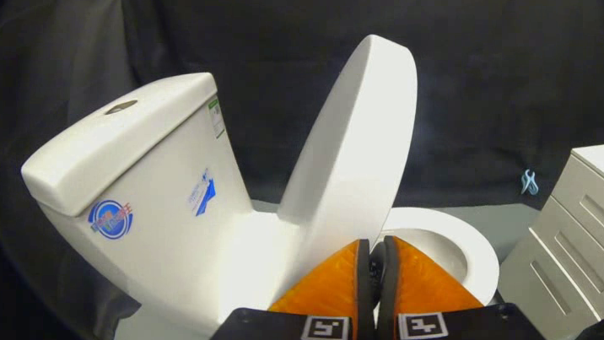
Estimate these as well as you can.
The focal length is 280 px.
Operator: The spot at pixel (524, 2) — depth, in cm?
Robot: around 59.6 centimeters
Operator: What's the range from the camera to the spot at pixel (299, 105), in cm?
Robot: around 103.6 centimeters
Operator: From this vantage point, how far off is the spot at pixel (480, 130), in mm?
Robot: around 1000 millimeters
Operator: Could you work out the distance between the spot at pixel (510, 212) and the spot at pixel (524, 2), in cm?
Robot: around 112.6 centimeters
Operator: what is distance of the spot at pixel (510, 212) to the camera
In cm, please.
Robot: around 106.0 centimeters
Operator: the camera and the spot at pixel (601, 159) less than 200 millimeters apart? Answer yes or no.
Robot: no
